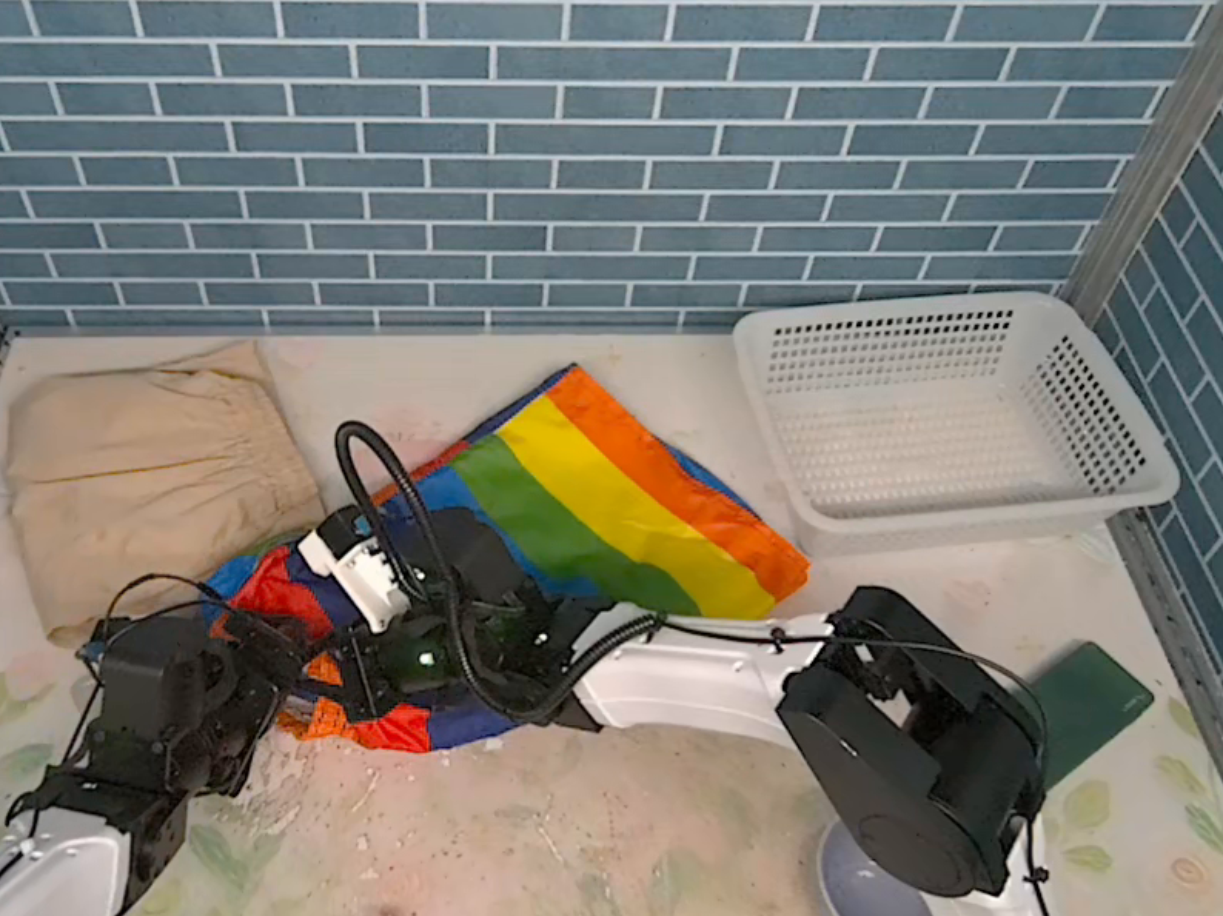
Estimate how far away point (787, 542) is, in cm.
104.1
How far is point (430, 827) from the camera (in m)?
0.89
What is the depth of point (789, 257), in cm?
121.4
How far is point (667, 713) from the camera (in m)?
0.67
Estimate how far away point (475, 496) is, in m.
1.08
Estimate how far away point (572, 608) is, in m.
0.76
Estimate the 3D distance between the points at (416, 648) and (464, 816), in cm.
18.5
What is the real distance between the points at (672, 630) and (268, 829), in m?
0.41
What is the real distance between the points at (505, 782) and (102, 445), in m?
0.50
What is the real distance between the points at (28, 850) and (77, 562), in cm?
46.6
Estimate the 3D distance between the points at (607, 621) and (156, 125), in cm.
67.3
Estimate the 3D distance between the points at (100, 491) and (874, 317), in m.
0.77
